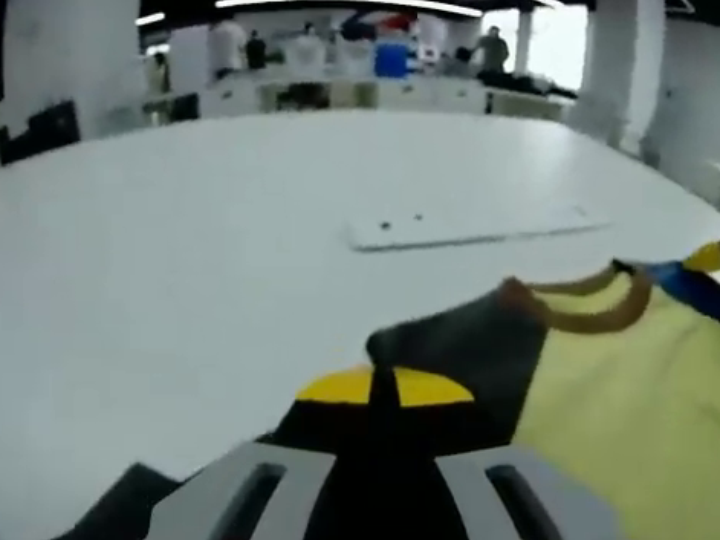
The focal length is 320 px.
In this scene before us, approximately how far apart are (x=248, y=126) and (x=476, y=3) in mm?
6542

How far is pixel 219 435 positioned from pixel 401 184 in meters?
0.29

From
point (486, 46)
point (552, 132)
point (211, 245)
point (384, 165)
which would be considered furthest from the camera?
point (486, 46)

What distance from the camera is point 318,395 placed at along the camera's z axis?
0.09m

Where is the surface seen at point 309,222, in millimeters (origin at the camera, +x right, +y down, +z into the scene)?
(-42, -39, 269)

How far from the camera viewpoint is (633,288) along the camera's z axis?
0.573 feet

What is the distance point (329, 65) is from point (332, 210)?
2.02 metres

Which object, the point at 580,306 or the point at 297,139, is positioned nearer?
the point at 580,306

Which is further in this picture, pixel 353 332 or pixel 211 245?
pixel 211 245

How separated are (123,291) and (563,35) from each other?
585.3cm

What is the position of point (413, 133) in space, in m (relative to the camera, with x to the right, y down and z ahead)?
(0.094, -0.241, 0.538)

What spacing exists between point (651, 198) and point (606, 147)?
0.36m

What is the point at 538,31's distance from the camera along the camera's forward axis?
3757mm

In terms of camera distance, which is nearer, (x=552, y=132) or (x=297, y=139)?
(x=297, y=139)

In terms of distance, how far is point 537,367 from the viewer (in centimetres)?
13.6

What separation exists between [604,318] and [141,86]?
2410mm

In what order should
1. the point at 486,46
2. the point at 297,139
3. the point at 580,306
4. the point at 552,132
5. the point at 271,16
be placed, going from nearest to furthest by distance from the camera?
the point at 580,306
the point at 297,139
the point at 552,132
the point at 486,46
the point at 271,16

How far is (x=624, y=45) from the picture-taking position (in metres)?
2.18

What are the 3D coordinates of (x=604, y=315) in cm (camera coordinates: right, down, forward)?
(15.1, 3.4, 16.0)

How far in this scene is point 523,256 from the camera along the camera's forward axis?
0.759ft

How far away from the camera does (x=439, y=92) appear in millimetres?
1871

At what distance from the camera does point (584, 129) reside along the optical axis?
180.5cm

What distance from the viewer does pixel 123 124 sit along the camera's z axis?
5.835ft
